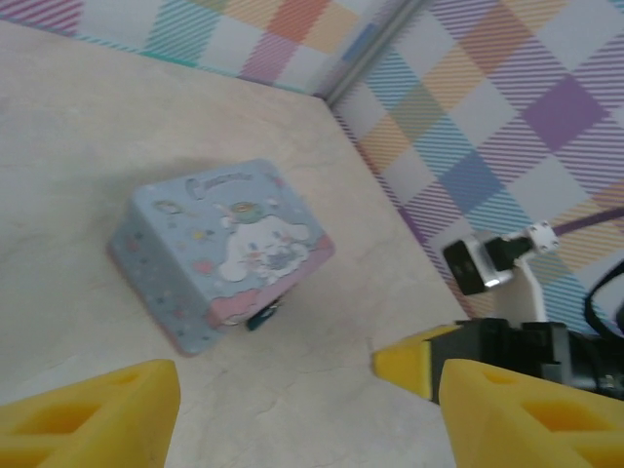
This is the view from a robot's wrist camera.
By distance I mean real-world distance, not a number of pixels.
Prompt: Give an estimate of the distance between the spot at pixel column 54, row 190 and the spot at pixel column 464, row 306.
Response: roughly 684 millimetres

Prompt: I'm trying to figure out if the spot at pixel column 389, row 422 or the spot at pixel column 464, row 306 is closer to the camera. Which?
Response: the spot at pixel column 389, row 422

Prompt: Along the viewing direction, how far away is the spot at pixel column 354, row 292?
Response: roughly 505 millimetres

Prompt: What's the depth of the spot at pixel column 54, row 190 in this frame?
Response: roughly 327 millimetres

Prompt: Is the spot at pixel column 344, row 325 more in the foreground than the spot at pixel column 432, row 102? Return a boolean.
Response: true

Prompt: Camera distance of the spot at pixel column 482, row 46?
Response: roughly 668 millimetres

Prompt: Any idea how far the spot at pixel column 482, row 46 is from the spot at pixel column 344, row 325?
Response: roughly 554 millimetres

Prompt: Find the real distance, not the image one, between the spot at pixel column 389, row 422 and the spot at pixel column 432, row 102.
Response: roughly 580 millimetres

